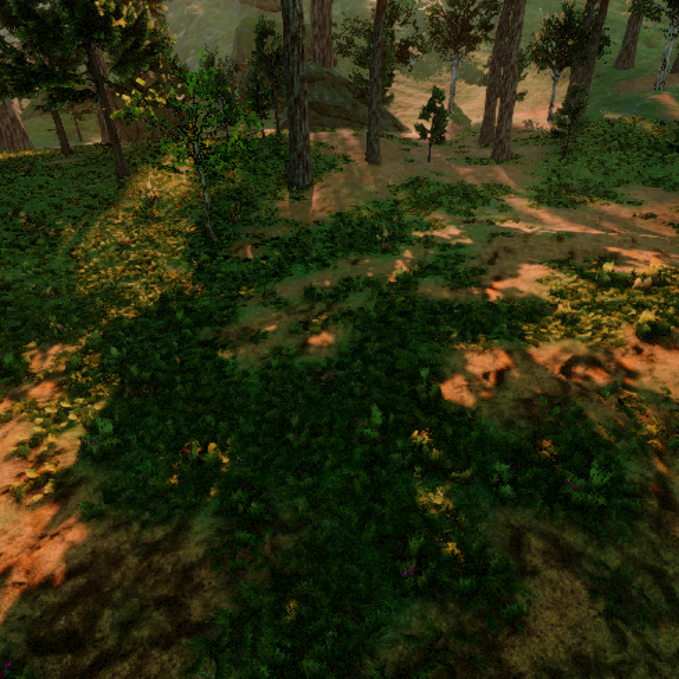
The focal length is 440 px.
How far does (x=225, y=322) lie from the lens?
11.5 m

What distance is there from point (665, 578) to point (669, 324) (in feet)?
18.5

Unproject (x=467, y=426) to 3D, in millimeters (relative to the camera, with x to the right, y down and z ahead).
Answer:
(2076, 1452, 7355)

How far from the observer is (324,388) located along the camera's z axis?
28.3 feet

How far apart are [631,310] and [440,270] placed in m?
4.90

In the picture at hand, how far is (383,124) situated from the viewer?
3461cm

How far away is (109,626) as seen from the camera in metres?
4.82

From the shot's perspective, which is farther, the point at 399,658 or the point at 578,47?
the point at 578,47

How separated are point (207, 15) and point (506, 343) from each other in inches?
2268

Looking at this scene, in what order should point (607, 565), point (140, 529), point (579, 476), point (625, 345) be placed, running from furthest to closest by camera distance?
point (625, 345) → point (579, 476) → point (140, 529) → point (607, 565)

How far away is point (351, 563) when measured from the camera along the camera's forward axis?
5.38 m

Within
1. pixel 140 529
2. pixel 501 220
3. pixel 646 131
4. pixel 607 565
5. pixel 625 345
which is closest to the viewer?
pixel 607 565

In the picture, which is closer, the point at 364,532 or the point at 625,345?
the point at 364,532

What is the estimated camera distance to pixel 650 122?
30.0m

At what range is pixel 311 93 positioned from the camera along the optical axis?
3303cm

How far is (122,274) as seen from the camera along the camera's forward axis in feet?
46.7

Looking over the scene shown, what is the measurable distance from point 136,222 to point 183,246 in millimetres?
2718

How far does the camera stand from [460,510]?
5995 mm

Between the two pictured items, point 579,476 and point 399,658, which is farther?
point 579,476

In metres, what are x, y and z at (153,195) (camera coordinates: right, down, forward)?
(-7.67, -5.88, 18.11)

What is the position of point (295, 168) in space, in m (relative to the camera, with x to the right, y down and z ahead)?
(-2.08, -7.72, 20.52)

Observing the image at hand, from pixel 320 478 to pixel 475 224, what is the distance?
45.5ft

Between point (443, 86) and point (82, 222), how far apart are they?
38.6 metres
